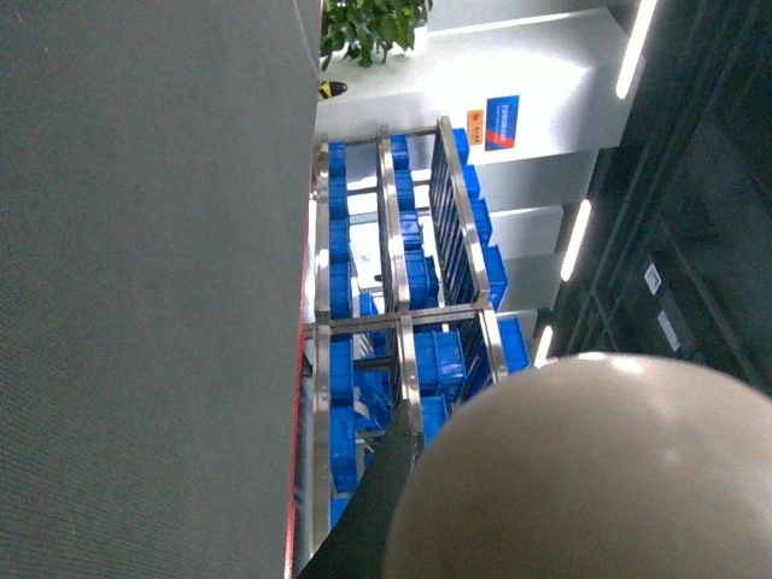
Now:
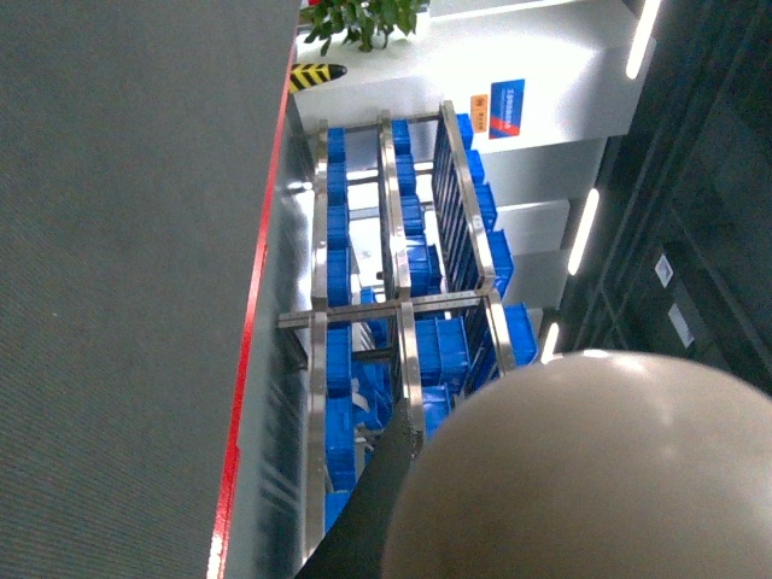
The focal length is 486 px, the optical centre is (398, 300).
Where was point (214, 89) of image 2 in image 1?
[272, 219]
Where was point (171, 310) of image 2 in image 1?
[262, 411]
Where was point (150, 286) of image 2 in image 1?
[252, 401]
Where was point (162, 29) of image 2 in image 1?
[245, 200]
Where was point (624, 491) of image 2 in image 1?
on the gripper
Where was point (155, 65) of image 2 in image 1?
[244, 232]
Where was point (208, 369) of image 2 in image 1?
[281, 445]
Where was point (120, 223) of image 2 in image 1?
[237, 365]
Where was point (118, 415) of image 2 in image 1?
[246, 496]
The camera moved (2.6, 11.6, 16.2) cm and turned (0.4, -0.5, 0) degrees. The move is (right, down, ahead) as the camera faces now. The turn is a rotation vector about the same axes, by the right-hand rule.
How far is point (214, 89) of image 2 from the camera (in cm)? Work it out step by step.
In image 1: (272, 219)
Lens distortion: small
Corrected for the turn = (272, 219) rotated by (-0.4, 0.5, 0) degrees = (277, 223)
Parallax in y = 223 - 89 = 134 px
Pixels from centre = 223 - 300 = -77 px
Depth = (focal length × move down - pixels from centre × move ahead) / parallax = (486 × 11.6 - (-77) × 16.2) / 134 = (5637.6 - (-1247.4)) / 134 = 6885 / 134 = 51.4 cm
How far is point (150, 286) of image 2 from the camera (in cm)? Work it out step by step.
In image 1: (252, 401)
Lens distortion: small
Corrected for the turn = (252, 401) rotated by (-0.4, 0.5, 0) degrees = (256, 404)
Parallax in y = 404 - 286 = 118 px
Pixels from centre = 404 - 300 = 104 px
Depth = (focal length × move down - pixels from centre × move ahead) / parallax = (486 × 11.6 - 104 × 16.2) / 118 = (5637.6 - 1684.8) / 118 = 3952.8 / 118 = 33.5 cm
